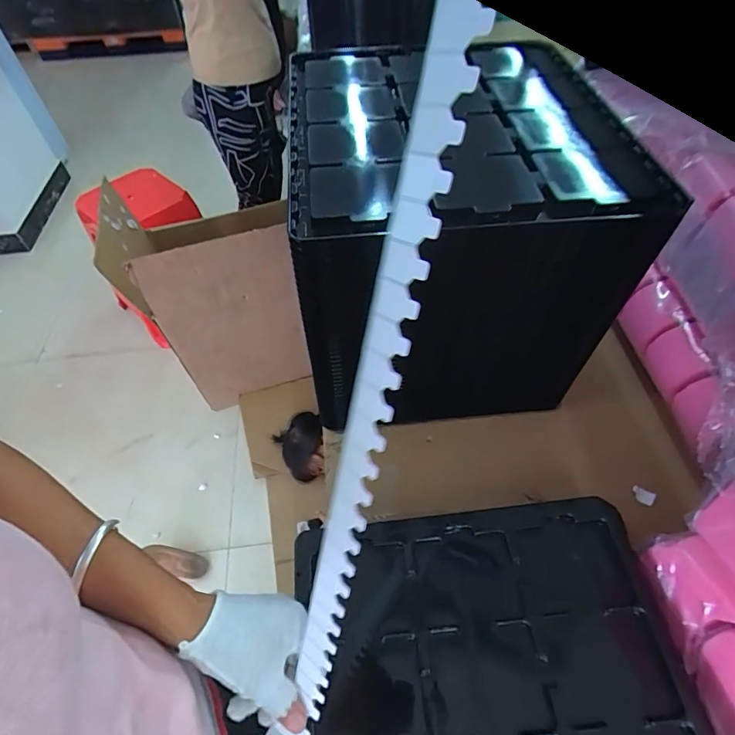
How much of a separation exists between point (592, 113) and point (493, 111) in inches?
5.05

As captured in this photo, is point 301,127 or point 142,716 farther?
point 301,127

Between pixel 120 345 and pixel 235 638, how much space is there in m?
1.575

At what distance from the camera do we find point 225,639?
33.5 centimetres

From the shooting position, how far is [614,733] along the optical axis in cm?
36.0

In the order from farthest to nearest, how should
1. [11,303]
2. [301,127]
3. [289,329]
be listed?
[11,303] → [289,329] → [301,127]

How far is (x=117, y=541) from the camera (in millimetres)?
344

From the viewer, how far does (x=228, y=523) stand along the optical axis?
1.299m

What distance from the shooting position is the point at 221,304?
3.893 feet

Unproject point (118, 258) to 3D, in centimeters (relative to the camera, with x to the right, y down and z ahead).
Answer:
(-56.9, -25.0, 100.4)

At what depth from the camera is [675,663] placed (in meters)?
0.382

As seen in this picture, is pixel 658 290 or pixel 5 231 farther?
pixel 5 231

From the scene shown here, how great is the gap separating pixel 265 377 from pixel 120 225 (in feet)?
1.855

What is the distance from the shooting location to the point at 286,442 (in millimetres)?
1282

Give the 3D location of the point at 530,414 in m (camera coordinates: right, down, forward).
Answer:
(0.230, 0.067, 0.619)

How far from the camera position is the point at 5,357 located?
1672 millimetres

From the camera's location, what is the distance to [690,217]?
0.542 metres

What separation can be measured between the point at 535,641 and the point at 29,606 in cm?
39.7

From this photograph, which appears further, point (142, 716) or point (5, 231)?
point (5, 231)

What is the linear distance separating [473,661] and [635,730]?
133mm

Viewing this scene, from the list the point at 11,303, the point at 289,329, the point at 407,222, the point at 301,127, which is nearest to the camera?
the point at 407,222

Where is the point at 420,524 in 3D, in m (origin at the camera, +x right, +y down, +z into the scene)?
(0.056, 0.167, 0.467)

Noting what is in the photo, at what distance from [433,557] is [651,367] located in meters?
0.408
